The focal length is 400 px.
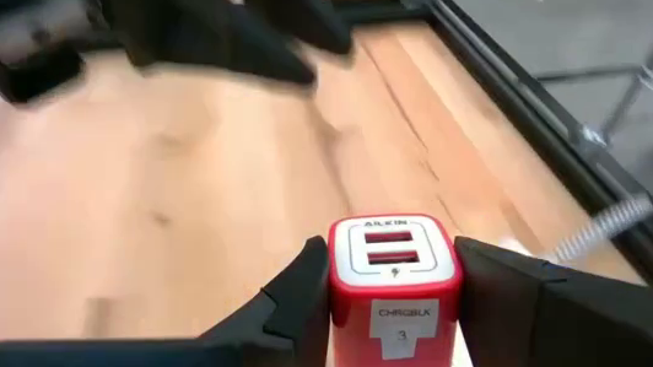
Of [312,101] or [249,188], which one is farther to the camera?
[312,101]

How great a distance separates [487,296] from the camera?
0.245ft

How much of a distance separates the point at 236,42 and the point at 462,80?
0.339 metres

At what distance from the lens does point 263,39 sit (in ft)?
0.506

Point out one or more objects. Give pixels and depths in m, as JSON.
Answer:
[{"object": "red USB wall charger", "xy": [393, 286], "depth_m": 0.089}]

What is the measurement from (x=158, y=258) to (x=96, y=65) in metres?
0.296

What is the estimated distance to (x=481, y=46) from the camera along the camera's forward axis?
45.5 centimetres

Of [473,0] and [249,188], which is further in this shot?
[473,0]

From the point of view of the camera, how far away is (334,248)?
102 millimetres

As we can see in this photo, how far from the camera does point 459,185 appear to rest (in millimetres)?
324

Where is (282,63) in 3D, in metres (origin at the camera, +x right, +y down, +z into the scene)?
(-0.017, -0.047, 0.157)

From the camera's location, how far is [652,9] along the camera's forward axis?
7.452 feet

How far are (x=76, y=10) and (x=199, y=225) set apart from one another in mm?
179

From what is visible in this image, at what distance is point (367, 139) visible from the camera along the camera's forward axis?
366mm

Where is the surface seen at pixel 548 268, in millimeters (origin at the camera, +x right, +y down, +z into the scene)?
(41, 16, 71)

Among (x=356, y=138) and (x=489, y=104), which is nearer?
(x=356, y=138)

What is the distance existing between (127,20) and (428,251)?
0.136m

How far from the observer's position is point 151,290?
0.863 ft
